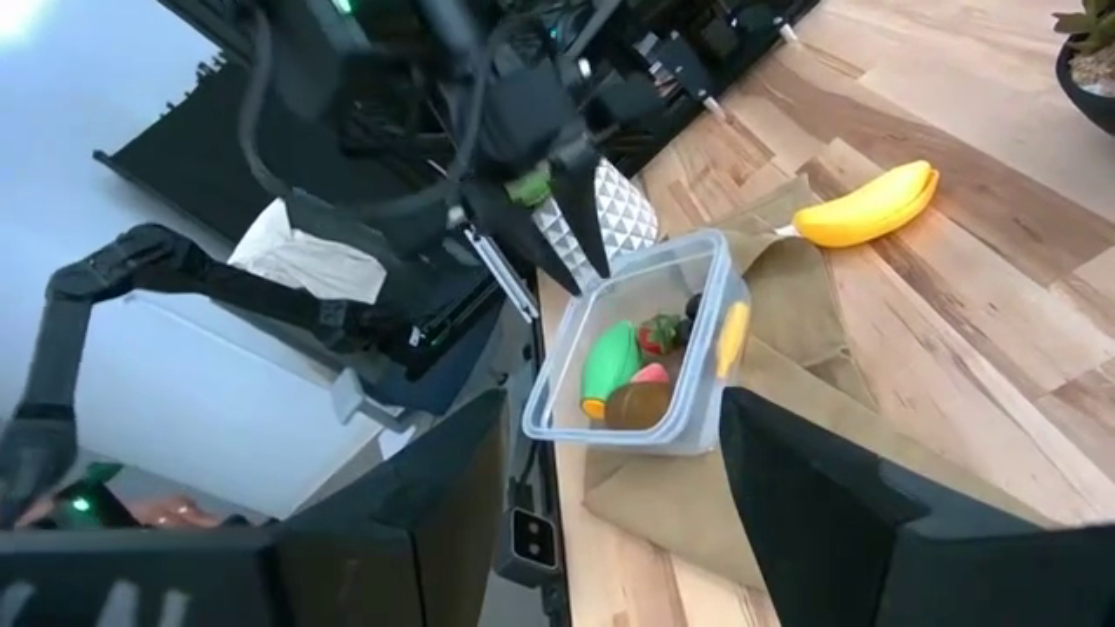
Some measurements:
**Find the true width of the yellow banana.**
3.6 cm

**Looking at this photo, what's the depth of the yellow banana?**
37.9 cm

